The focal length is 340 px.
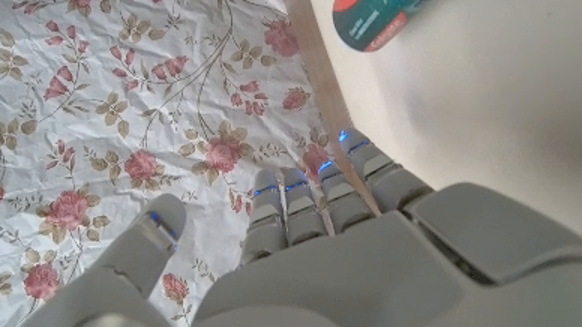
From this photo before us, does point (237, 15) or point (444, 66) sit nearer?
point (444, 66)

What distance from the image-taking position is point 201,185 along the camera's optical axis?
536 mm

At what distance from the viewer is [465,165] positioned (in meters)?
0.173

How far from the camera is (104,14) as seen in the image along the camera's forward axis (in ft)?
1.780

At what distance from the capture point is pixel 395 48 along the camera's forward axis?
200 millimetres

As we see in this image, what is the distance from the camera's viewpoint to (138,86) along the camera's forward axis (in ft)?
1.770

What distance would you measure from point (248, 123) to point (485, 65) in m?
0.445

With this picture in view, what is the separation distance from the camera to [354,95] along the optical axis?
0.299 metres

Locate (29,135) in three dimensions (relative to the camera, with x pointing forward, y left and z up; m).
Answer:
(0.530, 0.407, 0.040)

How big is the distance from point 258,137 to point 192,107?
0.375ft

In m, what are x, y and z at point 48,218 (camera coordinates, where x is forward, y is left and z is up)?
(0.512, 0.363, -0.075)

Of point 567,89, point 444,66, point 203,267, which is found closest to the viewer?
point 567,89

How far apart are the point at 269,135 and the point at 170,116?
0.526ft

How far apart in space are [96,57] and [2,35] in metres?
0.144

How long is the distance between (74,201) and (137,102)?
16.7 cm

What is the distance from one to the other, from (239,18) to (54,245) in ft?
1.423

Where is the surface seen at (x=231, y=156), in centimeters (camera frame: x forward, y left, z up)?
(54.3, 9.5, 1.0)

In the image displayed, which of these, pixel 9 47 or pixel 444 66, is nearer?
pixel 444 66

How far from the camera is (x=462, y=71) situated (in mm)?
148

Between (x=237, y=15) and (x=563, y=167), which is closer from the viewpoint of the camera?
(x=563, y=167)

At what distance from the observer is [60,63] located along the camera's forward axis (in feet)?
1.759

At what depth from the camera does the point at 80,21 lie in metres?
0.538

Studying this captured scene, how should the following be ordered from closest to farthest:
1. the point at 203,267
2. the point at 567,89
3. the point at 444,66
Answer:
1. the point at 567,89
2. the point at 444,66
3. the point at 203,267
